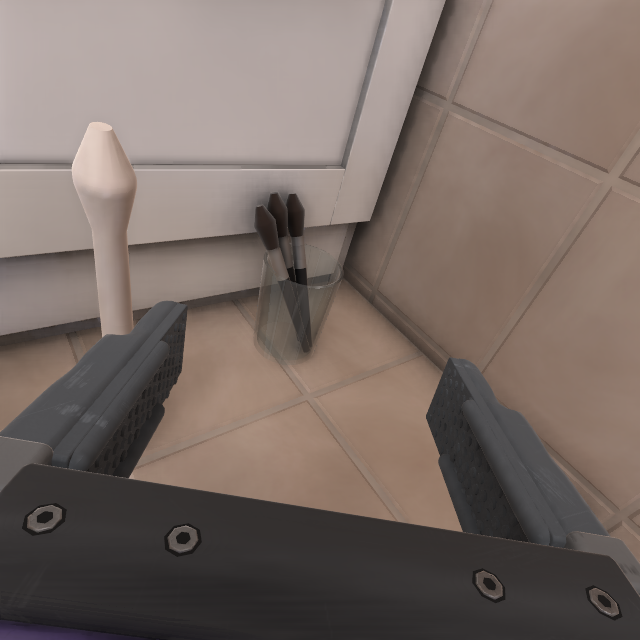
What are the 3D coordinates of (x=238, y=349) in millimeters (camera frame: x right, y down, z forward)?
(-74, 27, 376)

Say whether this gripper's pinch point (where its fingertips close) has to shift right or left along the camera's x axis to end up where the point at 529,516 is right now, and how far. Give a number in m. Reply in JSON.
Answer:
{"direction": "right", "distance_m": 0.047}

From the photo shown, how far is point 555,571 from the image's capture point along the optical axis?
0.208ft

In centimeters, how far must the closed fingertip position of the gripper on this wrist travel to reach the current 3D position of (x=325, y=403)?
20.6

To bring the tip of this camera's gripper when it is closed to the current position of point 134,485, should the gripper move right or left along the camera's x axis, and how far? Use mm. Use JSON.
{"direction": "left", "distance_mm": 25}

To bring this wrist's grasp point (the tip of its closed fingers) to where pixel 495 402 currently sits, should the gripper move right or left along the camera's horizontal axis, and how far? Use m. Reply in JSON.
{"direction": "right", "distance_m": 0.056}

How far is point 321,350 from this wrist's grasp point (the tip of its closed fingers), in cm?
25.0

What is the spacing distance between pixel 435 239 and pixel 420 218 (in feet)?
0.09

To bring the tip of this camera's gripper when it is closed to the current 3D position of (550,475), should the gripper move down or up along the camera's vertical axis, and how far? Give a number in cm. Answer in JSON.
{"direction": "down", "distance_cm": 2.1}

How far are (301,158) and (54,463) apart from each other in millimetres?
320

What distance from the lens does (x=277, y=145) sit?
328 millimetres

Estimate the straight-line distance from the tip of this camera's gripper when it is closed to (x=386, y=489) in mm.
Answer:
192

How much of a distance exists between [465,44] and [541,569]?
1.263 ft

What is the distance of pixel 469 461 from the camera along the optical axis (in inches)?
4.79

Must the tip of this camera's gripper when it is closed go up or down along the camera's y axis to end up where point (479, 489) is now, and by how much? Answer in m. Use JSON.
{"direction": "down", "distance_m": 0.030}

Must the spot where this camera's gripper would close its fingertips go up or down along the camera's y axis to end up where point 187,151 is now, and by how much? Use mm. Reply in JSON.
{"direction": "up", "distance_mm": 135}

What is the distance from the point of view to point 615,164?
0.893 ft

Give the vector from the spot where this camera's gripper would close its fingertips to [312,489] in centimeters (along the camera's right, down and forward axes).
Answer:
(-0.3, 10.2, 13.6)

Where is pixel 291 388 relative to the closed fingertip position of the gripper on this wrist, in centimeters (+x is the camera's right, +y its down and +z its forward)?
(-2.2, 4.3, 20.3)

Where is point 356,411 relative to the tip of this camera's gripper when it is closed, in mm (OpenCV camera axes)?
(33, 62, 200)
